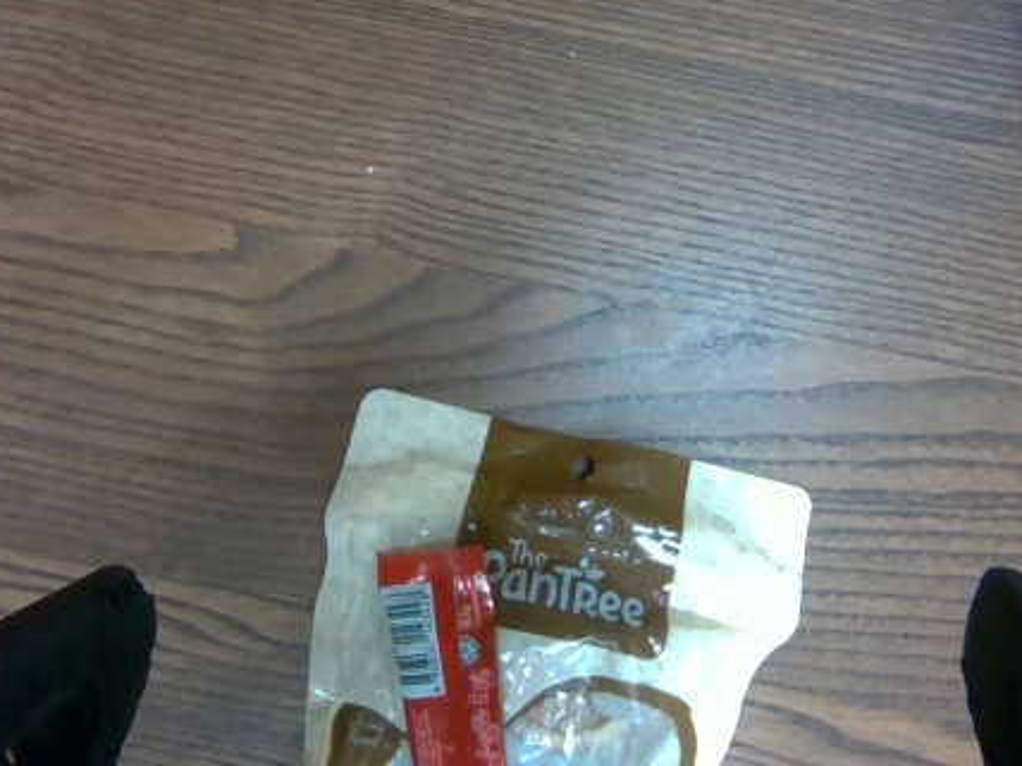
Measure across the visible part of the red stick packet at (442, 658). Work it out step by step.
Real span ≈ 2.9 cm
Edges: (397, 663), (495, 654)
Span in pixels = √((495 - 397)² + (663 - 654)²) = 98 px
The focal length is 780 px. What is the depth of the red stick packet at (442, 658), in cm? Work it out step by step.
Distance = focal length × real span / span in pixels = 780 × 2.9 / 98 = 23.1 cm
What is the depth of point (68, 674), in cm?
8.0
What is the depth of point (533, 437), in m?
0.262
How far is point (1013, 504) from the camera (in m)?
0.269
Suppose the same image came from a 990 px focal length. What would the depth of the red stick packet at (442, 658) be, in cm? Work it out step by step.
Distance = focal length × real span / span in pixels = 990 × 2.9 / 98 = 29.3 cm
